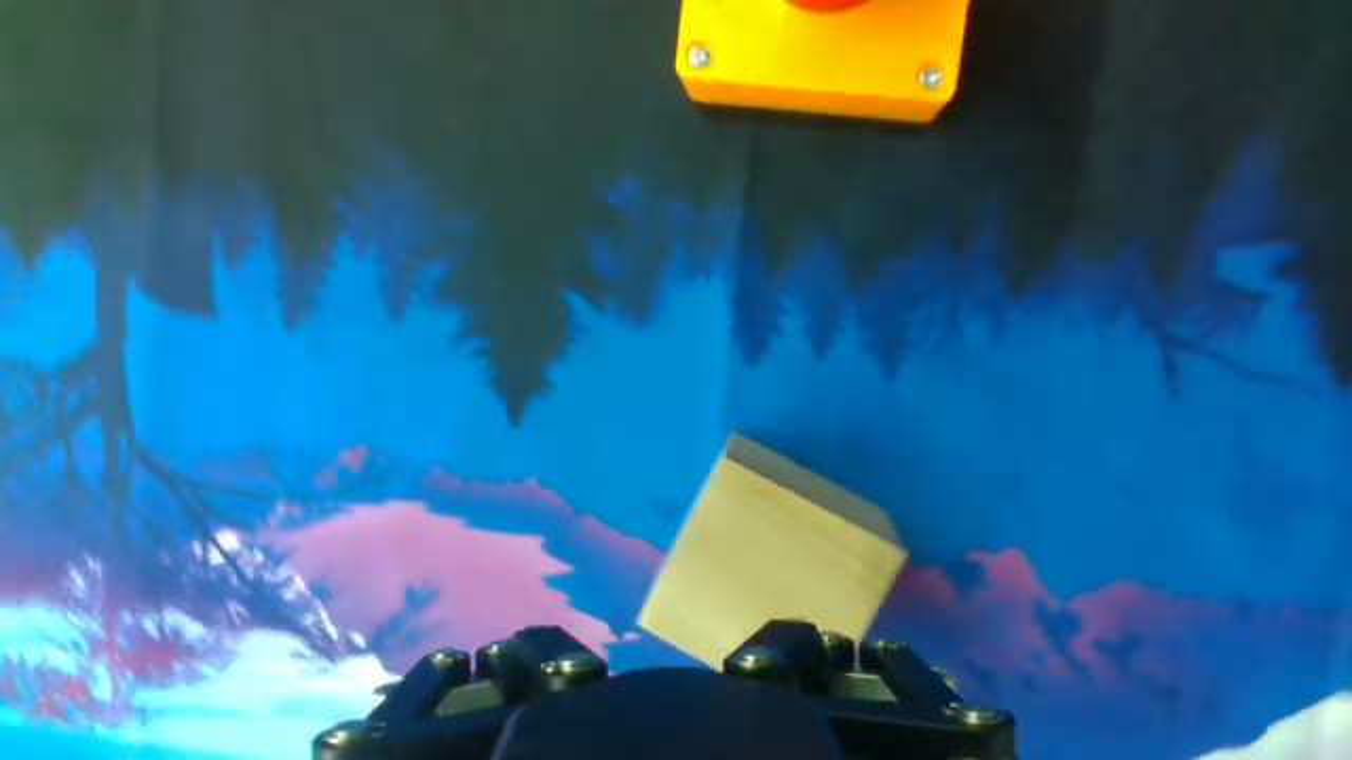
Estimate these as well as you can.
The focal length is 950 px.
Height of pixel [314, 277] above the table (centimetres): 0.0
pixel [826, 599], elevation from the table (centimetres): 5.6
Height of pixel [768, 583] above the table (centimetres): 5.6
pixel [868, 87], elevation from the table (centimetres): 6.3
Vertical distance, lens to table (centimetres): 33.5
